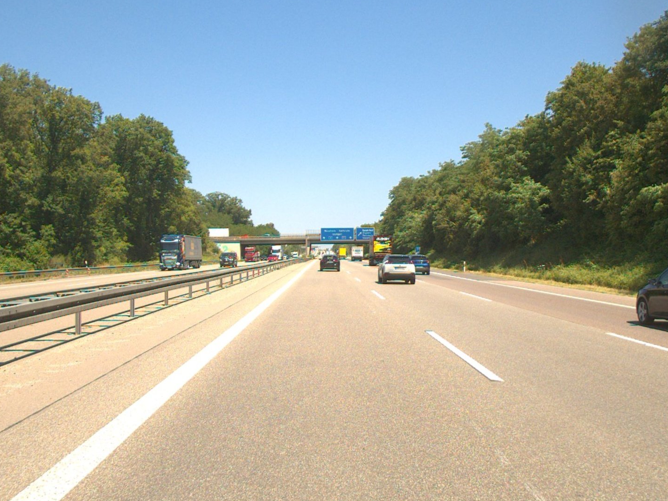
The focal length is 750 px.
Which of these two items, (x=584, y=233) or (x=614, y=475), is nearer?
(x=614, y=475)

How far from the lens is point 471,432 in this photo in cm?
656

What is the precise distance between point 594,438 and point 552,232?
61.4m

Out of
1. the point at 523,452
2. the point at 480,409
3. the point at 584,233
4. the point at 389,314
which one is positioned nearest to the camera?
the point at 523,452

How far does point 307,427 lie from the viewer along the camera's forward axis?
6.65 m

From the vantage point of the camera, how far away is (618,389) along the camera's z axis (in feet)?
28.9

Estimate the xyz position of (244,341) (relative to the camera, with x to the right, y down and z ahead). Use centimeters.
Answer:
(-157, 151, 1316)

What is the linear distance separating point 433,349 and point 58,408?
21.5ft

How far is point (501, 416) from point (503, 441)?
99 cm

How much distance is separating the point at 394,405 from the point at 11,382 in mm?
4548

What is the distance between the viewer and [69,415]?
23.2ft

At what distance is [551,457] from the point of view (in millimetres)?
5754

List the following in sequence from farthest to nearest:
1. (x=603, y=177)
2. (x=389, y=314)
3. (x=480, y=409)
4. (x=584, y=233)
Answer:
(x=584, y=233) → (x=603, y=177) → (x=389, y=314) → (x=480, y=409)

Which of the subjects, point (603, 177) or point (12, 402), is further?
point (603, 177)

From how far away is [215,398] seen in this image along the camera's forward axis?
800 centimetres

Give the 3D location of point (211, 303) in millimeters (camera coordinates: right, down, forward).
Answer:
(-3685, 1535, 22662)

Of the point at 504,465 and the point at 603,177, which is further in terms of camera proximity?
the point at 603,177

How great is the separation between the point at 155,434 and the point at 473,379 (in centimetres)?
443

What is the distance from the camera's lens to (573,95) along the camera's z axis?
193ft

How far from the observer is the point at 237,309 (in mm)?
20481

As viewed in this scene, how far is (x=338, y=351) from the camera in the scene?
1203cm

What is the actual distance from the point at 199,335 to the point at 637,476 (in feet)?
32.4

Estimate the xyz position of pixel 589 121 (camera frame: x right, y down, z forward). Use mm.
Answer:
(19541, -9433, 57373)
